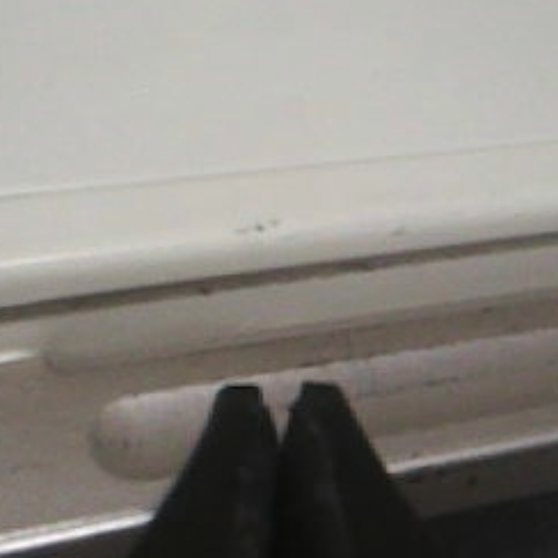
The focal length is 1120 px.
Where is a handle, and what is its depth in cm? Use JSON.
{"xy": [517, 396], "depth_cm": 14.5}
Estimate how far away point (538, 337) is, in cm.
15.2
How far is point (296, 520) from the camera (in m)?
0.089
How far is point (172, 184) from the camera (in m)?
0.145
